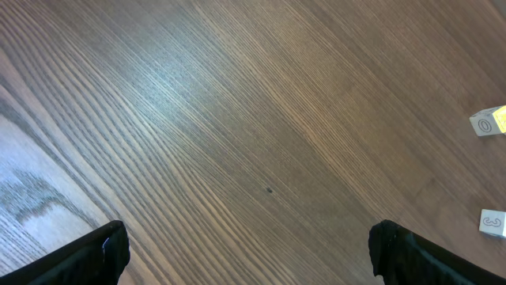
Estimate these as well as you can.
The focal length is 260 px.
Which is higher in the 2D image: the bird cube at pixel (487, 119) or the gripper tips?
The bird cube at pixel (487, 119) is higher in the 2D image.
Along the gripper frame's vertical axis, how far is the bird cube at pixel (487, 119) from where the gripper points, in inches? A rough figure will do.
Move the gripper 2 in down.
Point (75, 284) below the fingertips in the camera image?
Yes.
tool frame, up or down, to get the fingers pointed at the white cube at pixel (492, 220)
Shift down.
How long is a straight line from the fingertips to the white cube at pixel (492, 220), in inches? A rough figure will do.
approx 16 in
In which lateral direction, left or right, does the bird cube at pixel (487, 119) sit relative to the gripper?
I'd say right.
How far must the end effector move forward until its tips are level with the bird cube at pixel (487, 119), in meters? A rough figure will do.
Still 0.25 m.
